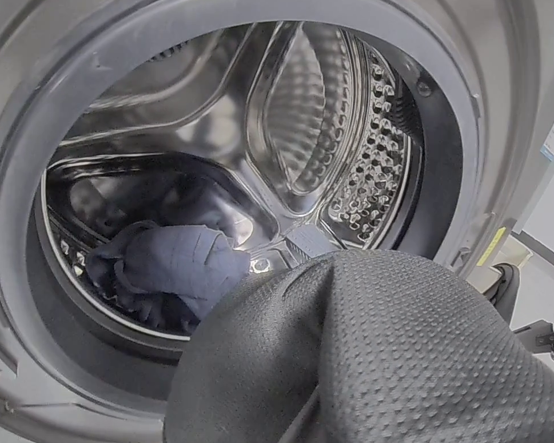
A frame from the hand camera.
[INFO] point column 451, row 76 range from camera: 5.1 inches.
[INFO] distant one of point column 214, row 129, point column 123, row 28: Point column 214, row 129.
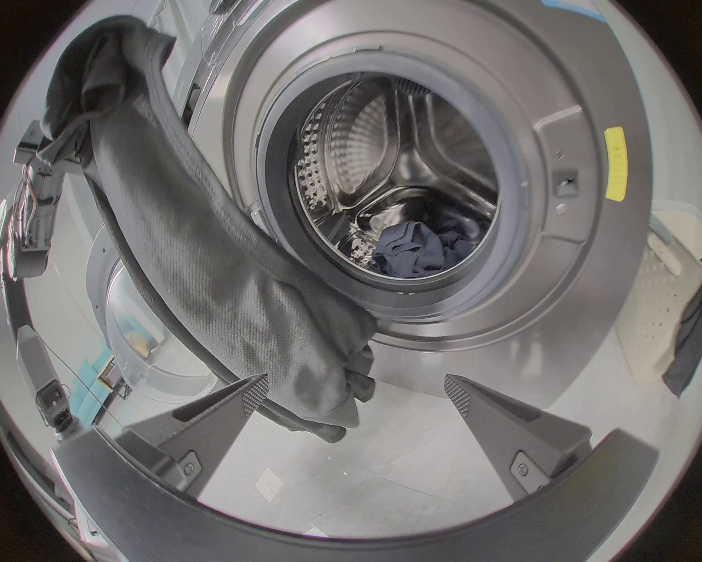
[INFO] point column 402, row 149 range from camera: 13.8 inches.
[INFO] distant one of point column 461, row 399, point column 501, row 298: Point column 501, row 298.
